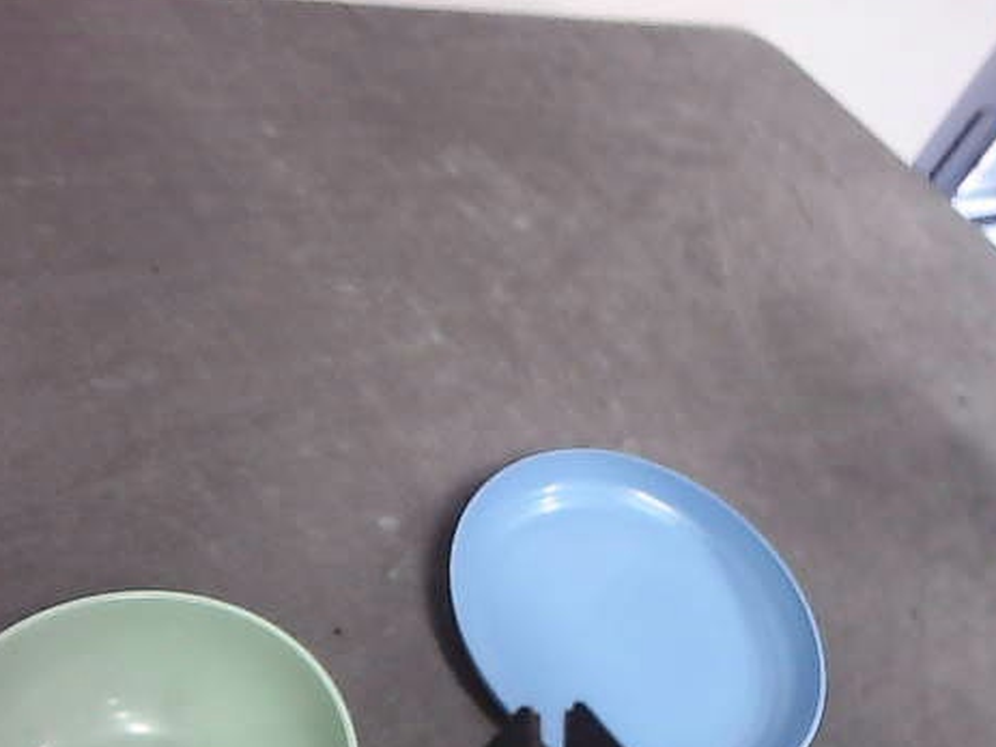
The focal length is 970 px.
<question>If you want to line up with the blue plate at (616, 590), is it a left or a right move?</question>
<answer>right</answer>
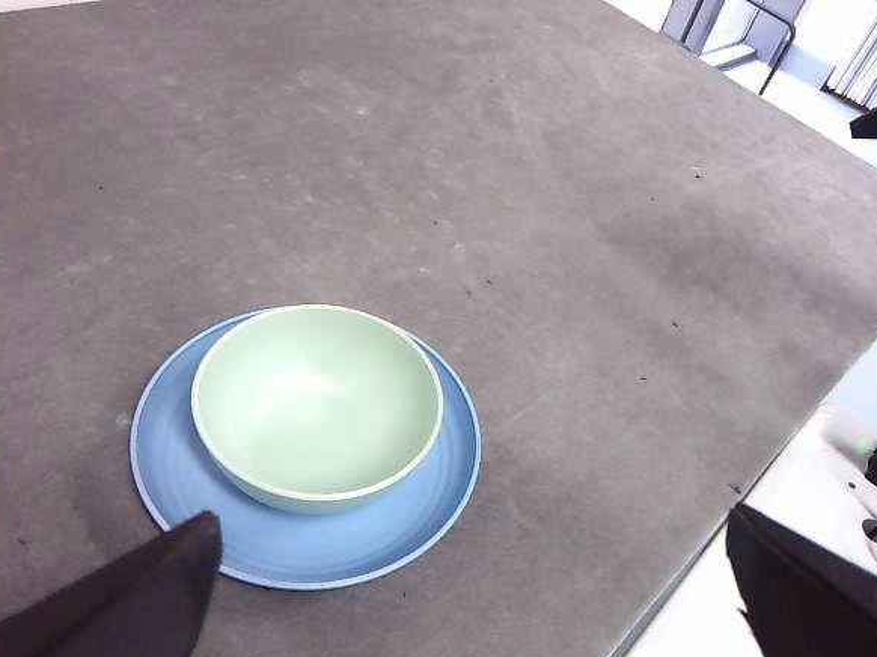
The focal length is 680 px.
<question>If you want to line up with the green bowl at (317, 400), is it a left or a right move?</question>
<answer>left</answer>
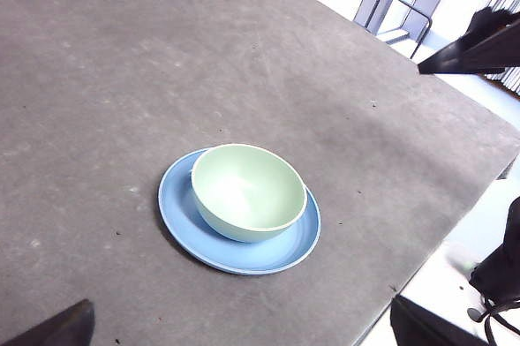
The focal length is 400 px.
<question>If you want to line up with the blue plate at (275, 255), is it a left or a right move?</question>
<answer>right</answer>
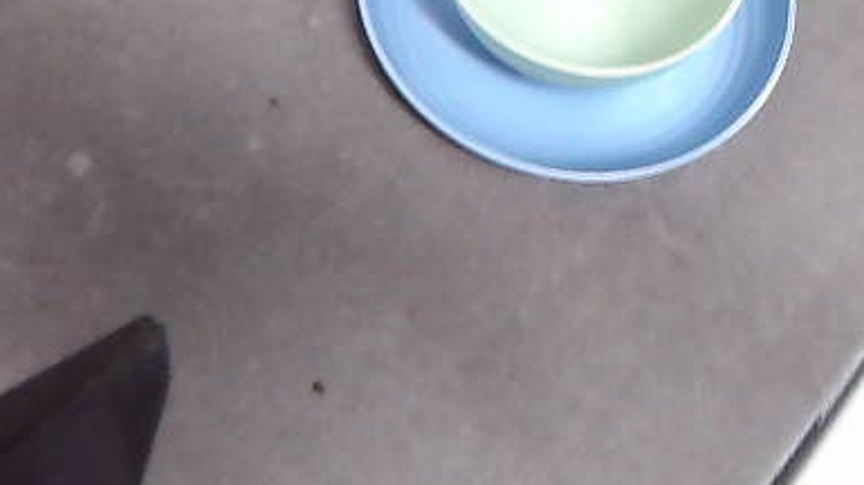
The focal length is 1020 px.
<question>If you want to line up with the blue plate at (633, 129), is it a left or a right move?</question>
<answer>right</answer>
